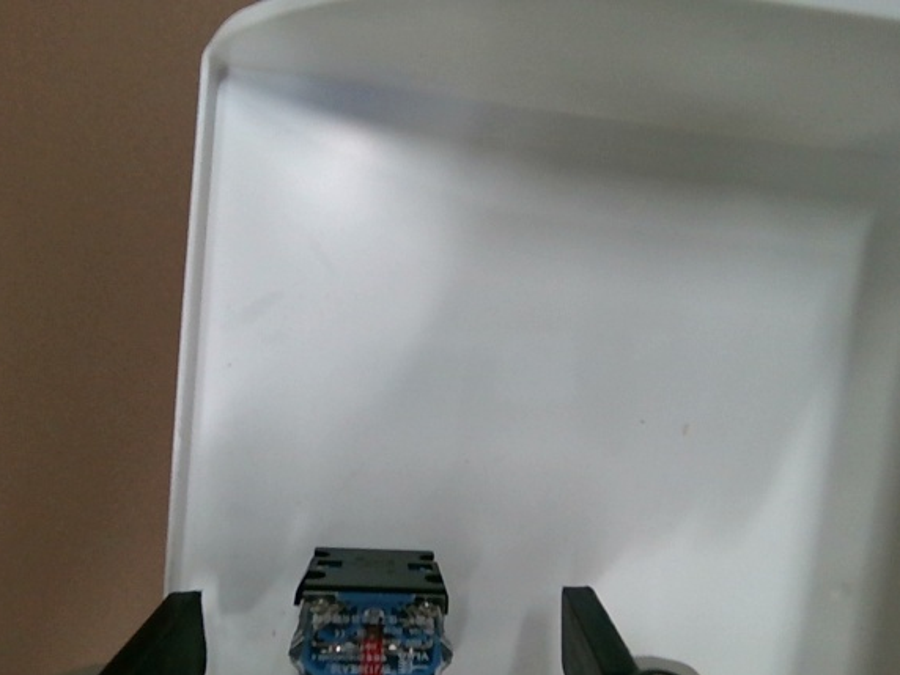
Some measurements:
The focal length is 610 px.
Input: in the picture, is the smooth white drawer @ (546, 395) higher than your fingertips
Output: Yes.
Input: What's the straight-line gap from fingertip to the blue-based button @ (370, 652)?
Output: Estimated at 28 mm.
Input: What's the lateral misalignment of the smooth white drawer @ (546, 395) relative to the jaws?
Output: 44 mm to the right or so.
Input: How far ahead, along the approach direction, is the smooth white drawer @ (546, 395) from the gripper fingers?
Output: Roughly 8 mm ahead of the tips.
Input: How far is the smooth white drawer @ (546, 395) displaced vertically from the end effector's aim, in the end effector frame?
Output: Go 55 mm up.
